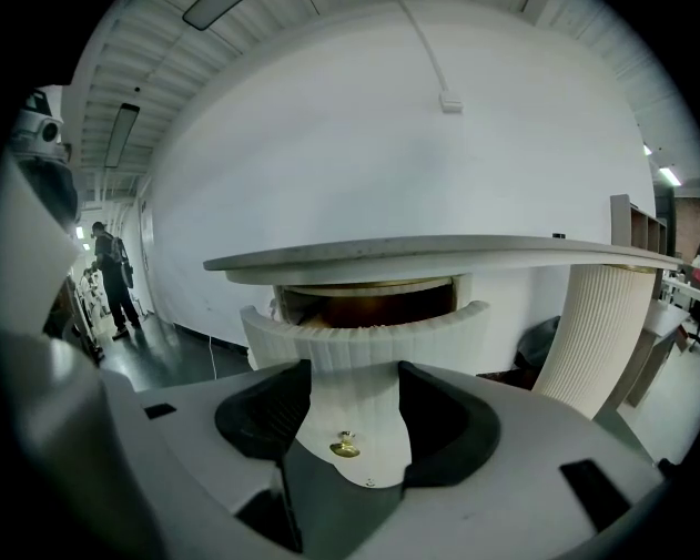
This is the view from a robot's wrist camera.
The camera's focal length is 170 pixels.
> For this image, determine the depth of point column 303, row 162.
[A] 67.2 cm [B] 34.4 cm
A
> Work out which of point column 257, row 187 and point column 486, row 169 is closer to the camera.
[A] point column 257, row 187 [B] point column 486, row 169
B
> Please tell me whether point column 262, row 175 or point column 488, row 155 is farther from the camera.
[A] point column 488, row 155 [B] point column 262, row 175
B
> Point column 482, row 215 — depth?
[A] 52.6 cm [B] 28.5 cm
A
